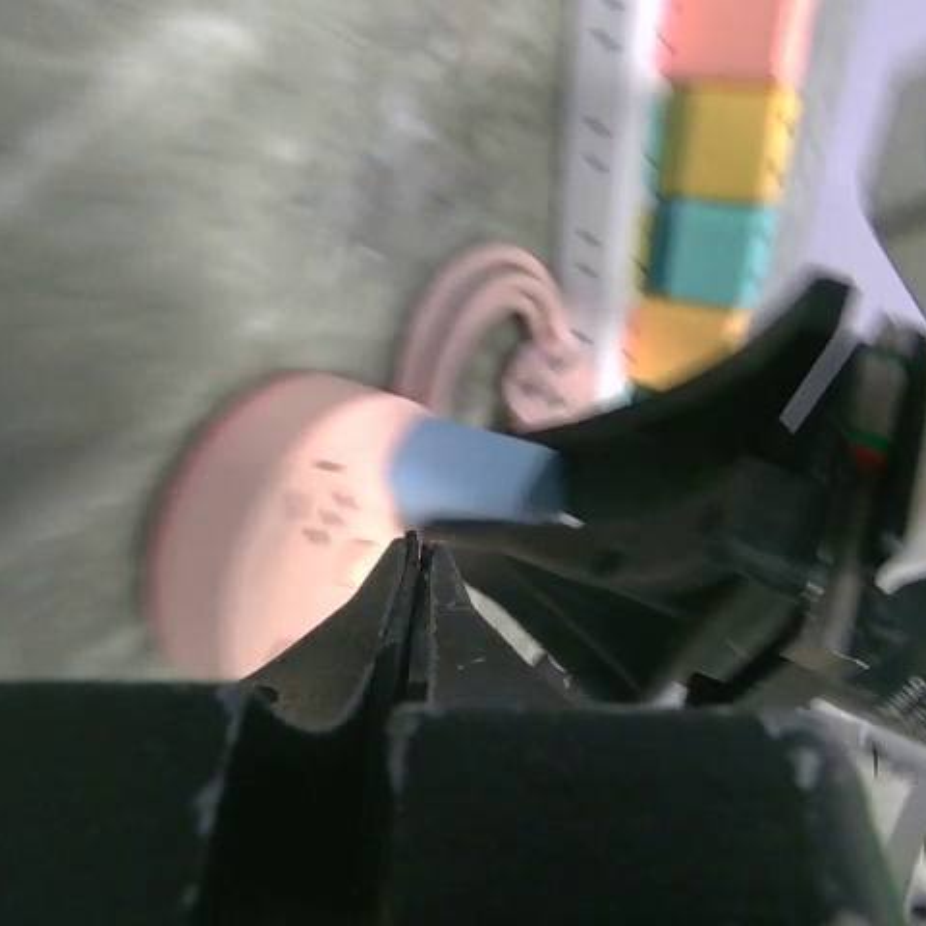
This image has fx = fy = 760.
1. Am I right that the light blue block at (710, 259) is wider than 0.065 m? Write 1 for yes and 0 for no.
0
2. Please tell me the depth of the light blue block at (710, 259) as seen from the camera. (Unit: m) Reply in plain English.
Along the camera's viewing axis, the light blue block at (710, 259) is 0.298 m out.
